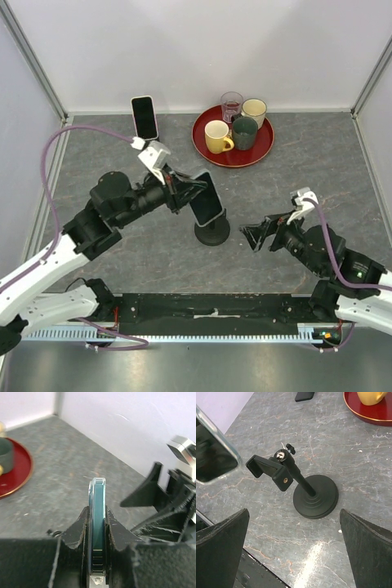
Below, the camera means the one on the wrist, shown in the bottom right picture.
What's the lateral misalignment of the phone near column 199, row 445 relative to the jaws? left 9.2 cm
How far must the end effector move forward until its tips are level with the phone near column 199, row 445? 5.4 cm
